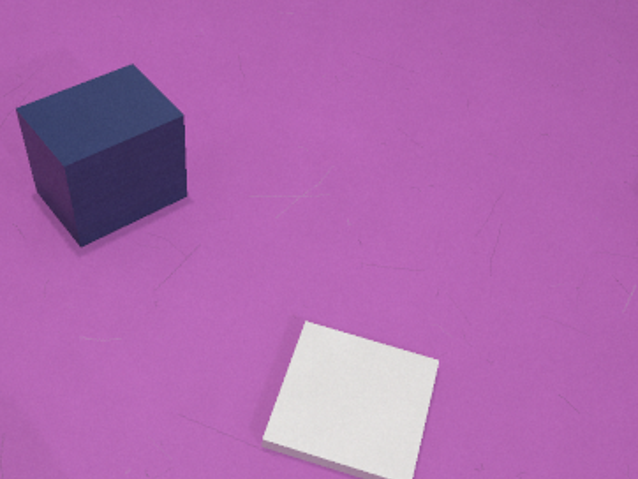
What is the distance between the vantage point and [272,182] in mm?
479

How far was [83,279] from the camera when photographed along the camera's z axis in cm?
41.8

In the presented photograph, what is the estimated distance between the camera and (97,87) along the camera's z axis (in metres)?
0.426

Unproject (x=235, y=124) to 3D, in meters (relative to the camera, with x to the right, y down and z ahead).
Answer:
(-0.053, -0.073, 0.509)

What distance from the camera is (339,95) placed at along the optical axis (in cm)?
53.7

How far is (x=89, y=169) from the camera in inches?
15.68

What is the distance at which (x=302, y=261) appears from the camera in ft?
1.448

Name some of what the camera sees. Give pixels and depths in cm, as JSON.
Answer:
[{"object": "block", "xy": [106, 152], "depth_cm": 39.8}, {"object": "tile", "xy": [353, 405], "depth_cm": 37.6}]

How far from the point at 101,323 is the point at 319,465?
5.23 inches

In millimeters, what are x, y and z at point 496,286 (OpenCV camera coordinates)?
(98, 26, 444)

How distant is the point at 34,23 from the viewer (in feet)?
1.819

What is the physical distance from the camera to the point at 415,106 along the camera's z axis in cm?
53.8
